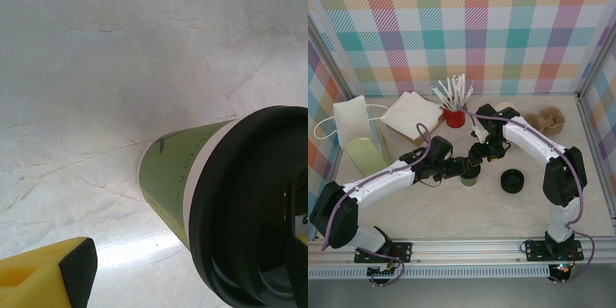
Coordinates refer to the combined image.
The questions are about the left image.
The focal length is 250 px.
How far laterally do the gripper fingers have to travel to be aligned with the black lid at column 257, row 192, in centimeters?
Should be 2.1 centimeters to the right.
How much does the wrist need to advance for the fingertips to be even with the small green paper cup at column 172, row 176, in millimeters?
Close to 34 millimeters.
